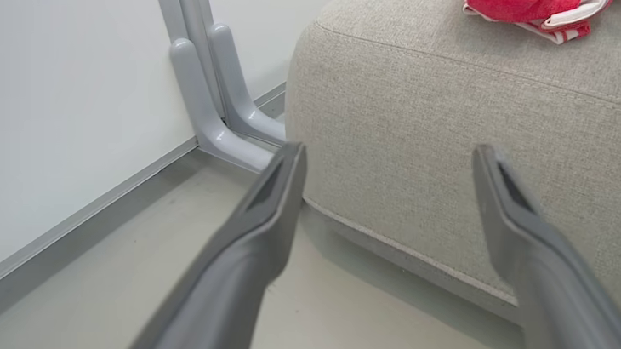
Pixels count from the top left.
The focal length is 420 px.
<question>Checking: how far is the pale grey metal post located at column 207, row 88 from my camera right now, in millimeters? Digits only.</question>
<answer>638</answer>
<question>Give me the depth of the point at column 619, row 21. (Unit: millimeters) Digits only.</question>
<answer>284</answer>
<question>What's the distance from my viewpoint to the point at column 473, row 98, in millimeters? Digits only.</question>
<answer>301</answer>
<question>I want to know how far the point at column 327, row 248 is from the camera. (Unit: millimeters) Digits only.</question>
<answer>576</answer>
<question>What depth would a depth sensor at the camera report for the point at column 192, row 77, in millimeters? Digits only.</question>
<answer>611</answer>
